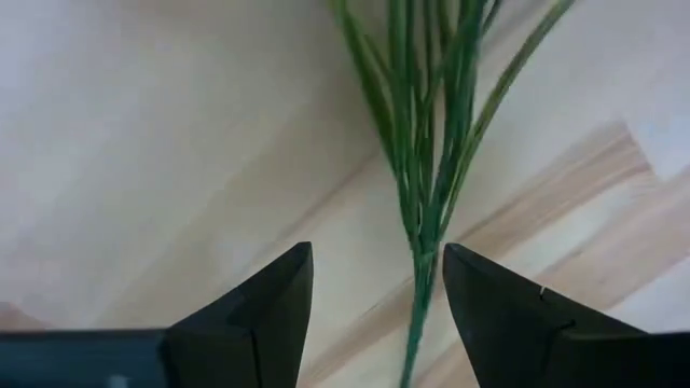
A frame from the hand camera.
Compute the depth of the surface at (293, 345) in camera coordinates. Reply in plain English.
Judging by eye, the surface at (293, 345) is 3.2 in from the camera.
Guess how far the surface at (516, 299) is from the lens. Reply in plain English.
The camera sees the surface at (516, 299) at a depth of 2.7 in.
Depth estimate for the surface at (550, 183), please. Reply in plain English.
The image puts the surface at (550, 183) at a depth of 6.4 in.
